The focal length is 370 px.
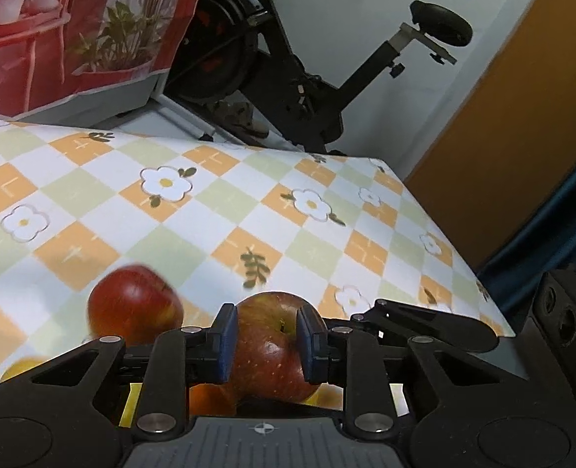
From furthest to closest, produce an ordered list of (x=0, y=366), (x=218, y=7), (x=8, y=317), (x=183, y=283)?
1. (x=218, y=7)
2. (x=183, y=283)
3. (x=8, y=317)
4. (x=0, y=366)

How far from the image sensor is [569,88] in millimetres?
604

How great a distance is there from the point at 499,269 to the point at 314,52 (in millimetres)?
1022

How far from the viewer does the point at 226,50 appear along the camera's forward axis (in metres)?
1.17

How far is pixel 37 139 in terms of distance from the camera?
1.058 ft

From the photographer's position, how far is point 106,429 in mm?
54

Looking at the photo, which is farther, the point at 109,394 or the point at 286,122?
the point at 286,122

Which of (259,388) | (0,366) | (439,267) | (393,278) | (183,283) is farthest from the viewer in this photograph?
(439,267)

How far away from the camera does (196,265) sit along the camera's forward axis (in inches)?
12.43

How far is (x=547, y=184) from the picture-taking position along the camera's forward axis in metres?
0.73

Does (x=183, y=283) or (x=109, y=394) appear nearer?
(x=109, y=394)

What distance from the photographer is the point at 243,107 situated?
4.567 feet

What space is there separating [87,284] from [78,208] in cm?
8.2

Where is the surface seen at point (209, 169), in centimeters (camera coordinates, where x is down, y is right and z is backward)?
(-7.5, -9.0, -41.6)

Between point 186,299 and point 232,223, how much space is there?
10.8 centimetres

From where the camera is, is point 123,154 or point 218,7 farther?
point 218,7

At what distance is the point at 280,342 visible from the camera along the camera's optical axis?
0.16 m

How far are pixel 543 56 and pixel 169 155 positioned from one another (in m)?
0.79

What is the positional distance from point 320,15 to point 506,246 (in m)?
1.05

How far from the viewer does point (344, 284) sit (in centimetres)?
38.1

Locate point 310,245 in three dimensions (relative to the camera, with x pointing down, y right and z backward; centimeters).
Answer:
(1.2, 2.4, -40.2)

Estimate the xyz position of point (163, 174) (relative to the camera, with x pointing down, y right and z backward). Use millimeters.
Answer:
(-63, -132, -377)

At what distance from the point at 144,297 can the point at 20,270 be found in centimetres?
12.2
